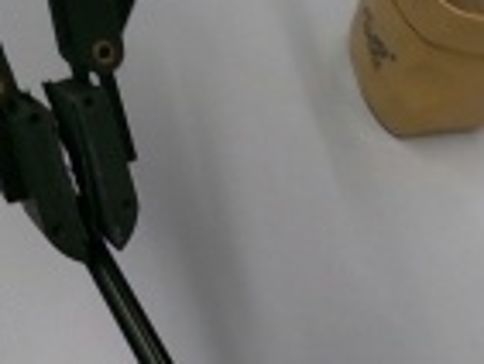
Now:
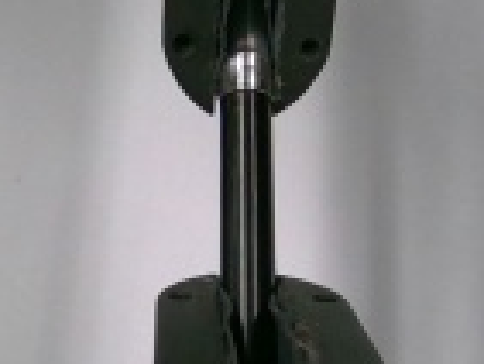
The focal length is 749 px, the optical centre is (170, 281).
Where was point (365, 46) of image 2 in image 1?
hidden
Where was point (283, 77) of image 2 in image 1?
moved
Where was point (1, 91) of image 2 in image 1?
out of view
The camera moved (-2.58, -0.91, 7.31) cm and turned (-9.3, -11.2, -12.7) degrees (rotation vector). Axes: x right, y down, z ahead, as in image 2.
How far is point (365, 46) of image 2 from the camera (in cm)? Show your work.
Same point in image 1: hidden, so can't triangulate
Depth ~ 24.4 cm
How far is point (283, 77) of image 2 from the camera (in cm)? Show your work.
Same point in image 1: it moved, so can't triangulate
Depth ~ 11.1 cm
